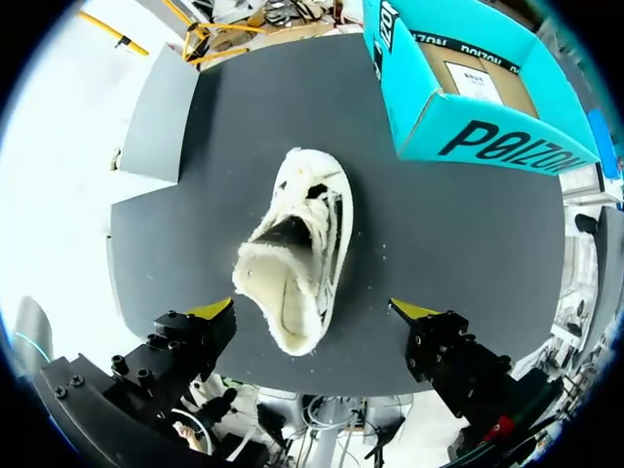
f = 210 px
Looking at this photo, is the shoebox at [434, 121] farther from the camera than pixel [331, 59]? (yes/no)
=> No
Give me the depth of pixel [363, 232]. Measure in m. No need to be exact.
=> 0.27 m
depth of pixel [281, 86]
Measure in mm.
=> 290 mm
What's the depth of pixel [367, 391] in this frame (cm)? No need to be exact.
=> 26 cm
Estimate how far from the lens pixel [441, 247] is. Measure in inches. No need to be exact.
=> 10 in
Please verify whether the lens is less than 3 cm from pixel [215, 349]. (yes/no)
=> No
